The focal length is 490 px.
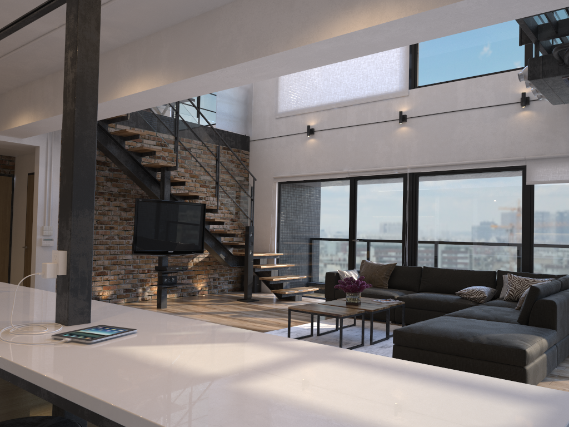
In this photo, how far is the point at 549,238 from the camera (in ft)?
20.4

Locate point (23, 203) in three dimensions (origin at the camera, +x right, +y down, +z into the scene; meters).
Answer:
(-4.03, -0.28, 7.60)

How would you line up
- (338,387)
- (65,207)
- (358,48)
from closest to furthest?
1. (338,387)
2. (65,207)
3. (358,48)

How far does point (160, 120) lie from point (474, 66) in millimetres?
4402

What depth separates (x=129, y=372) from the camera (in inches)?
52.1

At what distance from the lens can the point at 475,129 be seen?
6769 mm

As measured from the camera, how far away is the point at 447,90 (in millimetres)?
7041

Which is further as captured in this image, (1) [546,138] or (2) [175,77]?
(1) [546,138]

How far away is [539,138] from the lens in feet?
20.5

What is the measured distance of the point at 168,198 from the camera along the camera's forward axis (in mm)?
7021

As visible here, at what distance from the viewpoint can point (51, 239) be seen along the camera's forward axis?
6510mm

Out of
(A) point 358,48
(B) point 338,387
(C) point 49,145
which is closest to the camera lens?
(B) point 338,387

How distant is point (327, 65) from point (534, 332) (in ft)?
19.2

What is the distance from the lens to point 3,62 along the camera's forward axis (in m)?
4.71

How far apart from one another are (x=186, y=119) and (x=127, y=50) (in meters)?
2.91

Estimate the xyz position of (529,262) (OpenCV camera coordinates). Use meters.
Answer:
(3.15, 0.53, 6.33)

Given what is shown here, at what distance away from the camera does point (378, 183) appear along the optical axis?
307 inches

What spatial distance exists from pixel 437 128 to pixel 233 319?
3.95m

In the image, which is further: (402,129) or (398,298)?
(402,129)

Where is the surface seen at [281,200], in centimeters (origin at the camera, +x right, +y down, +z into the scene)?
(-5, -38, 901)

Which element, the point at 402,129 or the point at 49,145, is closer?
the point at 49,145

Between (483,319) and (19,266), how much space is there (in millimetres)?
6661

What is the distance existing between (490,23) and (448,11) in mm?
286
